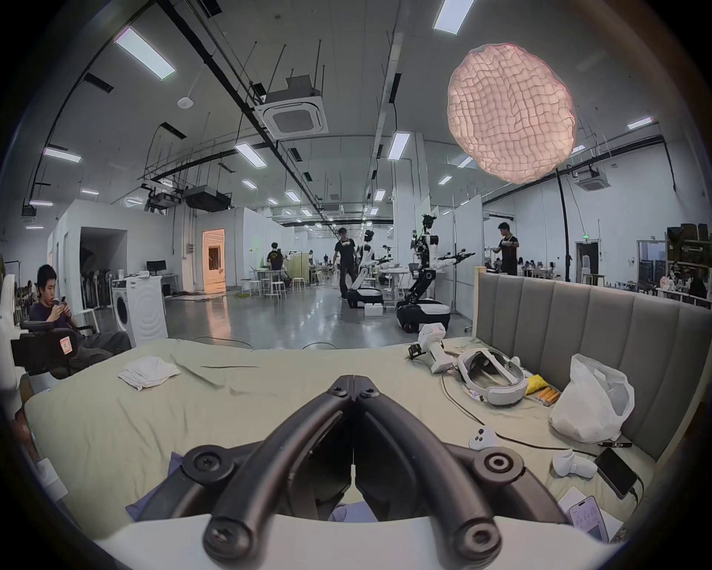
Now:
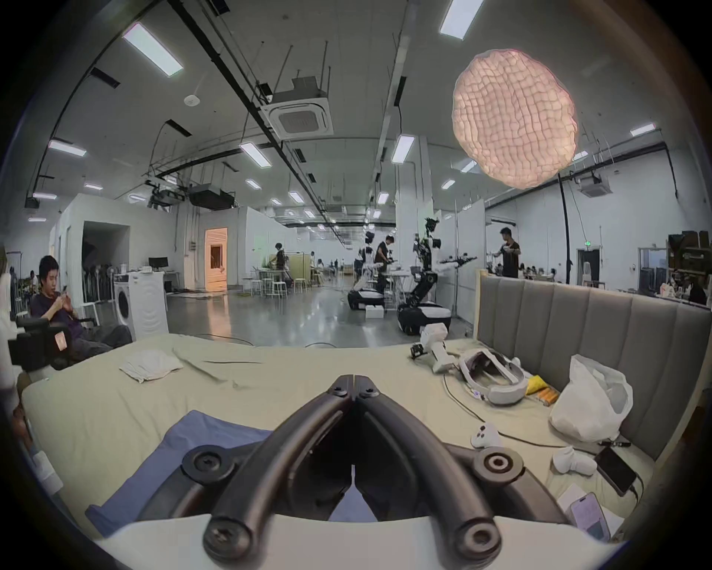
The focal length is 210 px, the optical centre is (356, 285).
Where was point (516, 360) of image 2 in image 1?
[516, 359]
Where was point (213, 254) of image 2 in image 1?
[211, 255]
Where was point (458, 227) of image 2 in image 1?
[456, 222]
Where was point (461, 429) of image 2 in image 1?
[460, 430]
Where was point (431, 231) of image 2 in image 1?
[428, 227]
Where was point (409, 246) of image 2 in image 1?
[407, 243]
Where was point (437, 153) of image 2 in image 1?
[433, 149]
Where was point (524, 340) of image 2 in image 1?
[524, 338]
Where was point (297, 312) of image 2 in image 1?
[297, 311]
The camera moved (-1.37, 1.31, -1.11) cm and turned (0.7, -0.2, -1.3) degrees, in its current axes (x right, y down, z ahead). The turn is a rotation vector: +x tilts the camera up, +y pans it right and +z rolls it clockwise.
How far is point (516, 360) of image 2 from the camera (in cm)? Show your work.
Match in image 1: (516, 359)
Lens distortion: too large to triangulate
Depth ≈ 61.2 cm
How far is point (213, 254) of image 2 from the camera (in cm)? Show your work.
Match in image 1: (211, 255)
Lens distortion: too large to triangulate
Depth ≈ 635.8 cm
